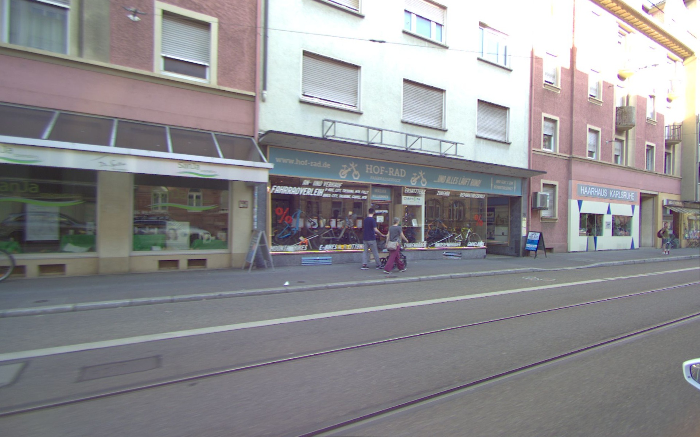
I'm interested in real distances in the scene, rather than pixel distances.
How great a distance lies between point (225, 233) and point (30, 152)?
459 cm

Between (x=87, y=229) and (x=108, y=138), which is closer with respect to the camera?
(x=108, y=138)

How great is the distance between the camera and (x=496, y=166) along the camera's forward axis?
15265mm

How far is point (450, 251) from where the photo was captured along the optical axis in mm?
14678

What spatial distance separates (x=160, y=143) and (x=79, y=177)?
16.7ft

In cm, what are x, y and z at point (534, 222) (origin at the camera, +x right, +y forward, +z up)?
(901, 1780, -6)

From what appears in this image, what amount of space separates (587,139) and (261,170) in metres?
19.5

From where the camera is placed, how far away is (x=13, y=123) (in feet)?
25.3

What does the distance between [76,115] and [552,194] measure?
19722 mm

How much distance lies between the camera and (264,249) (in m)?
10.1

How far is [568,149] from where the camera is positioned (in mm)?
19067

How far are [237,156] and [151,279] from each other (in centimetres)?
335

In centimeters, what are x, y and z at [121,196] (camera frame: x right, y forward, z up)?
(-569, 882, 58)

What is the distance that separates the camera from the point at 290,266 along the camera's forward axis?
10.4m

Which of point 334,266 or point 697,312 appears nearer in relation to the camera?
point 697,312

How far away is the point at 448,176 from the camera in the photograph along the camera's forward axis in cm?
1449

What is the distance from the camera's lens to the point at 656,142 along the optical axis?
24691mm

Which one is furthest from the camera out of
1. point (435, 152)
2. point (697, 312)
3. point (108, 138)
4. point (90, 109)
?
point (435, 152)

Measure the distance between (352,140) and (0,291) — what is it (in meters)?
9.32

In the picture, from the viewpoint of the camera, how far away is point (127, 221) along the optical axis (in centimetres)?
907

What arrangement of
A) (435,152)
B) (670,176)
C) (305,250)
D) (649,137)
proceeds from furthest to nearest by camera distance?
(670,176) → (649,137) → (435,152) → (305,250)

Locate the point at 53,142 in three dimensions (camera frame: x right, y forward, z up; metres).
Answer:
(-5.80, 6.96, 1.46)

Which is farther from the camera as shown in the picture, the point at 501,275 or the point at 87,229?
the point at 501,275
